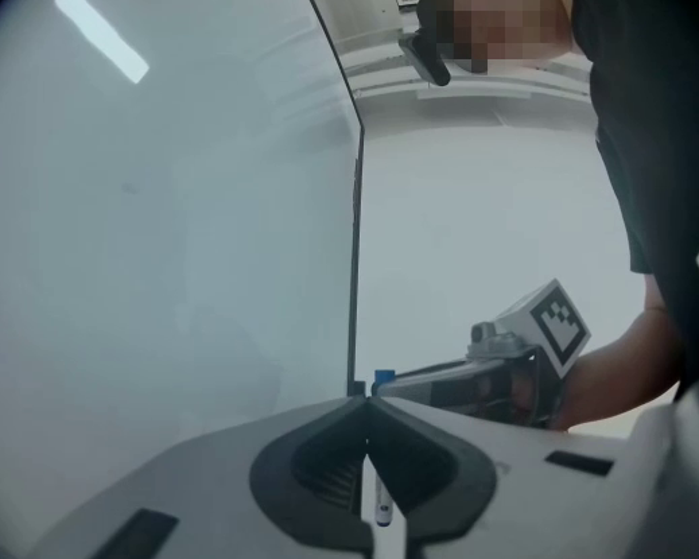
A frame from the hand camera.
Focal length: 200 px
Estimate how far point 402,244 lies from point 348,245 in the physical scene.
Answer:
Roughly 717 millimetres in a straight line.
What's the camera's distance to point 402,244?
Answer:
974 millimetres from the camera.
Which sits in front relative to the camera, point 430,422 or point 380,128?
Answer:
Point 430,422 is nearer.
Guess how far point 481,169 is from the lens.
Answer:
Depth: 1006 millimetres.
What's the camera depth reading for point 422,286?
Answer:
The depth is 863 millimetres.
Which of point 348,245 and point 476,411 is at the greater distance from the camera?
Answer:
Point 348,245 is more distant.
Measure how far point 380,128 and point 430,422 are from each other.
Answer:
About 1889 millimetres.
